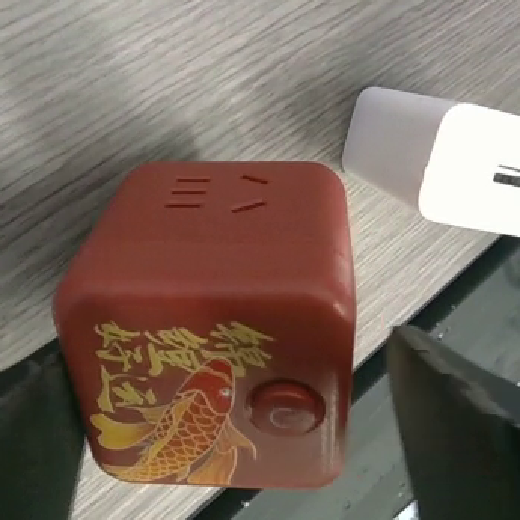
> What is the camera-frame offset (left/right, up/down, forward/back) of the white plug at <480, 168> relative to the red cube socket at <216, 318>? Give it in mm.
right 66, up 35, forward 53
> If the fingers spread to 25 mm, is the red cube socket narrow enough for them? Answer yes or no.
no
